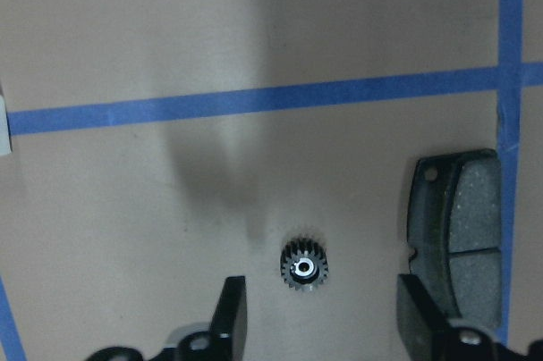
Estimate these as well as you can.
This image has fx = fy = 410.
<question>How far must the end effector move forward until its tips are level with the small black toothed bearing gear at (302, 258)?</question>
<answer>3.5 centimetres.</answer>
